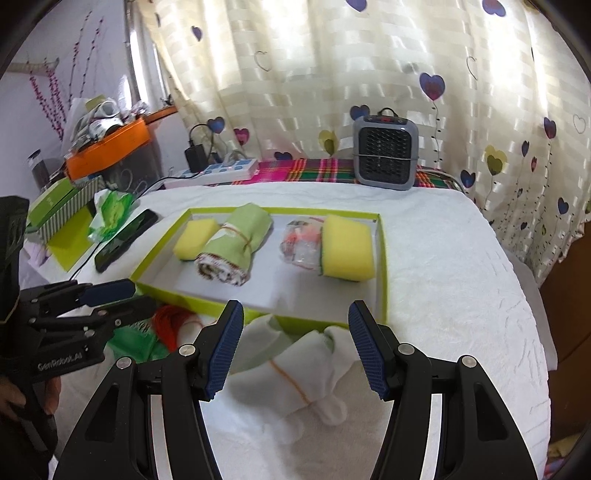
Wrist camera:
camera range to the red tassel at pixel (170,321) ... 20.2 centimeters
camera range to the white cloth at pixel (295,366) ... 13.4 centimeters
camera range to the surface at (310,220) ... 26.9 centimeters
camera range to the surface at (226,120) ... 47.5 centimeters
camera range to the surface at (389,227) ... 28.6 centimeters
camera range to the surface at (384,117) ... 31.6 centimeters
